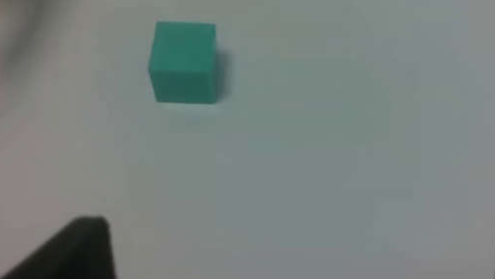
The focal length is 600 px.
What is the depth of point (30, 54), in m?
0.422
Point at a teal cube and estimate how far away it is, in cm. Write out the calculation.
Position in the image: (182, 66)
Endpoints: (183, 23), (183, 102)
Apparent span = 102 - 23 = 79 px
Physical span ≈ 5.2 cm
Distance = focal length × physical span / apparent span = 600 × 5.2 / 79 = 39.5 cm
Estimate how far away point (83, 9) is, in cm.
44.8
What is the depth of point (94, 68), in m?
0.418
